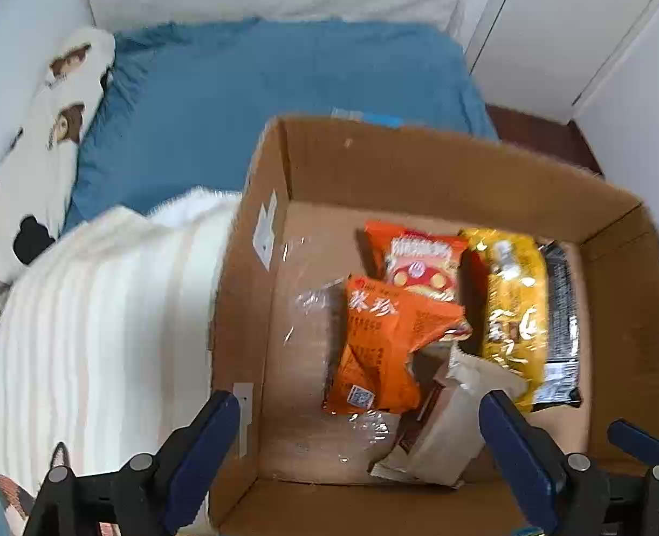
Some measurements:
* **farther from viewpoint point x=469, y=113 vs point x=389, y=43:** point x=389, y=43
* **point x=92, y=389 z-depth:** 21.9 centimetres
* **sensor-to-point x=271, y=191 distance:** 22.1 centimetres
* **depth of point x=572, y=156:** 152.3 centimetres
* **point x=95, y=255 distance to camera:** 26.4 centimetres
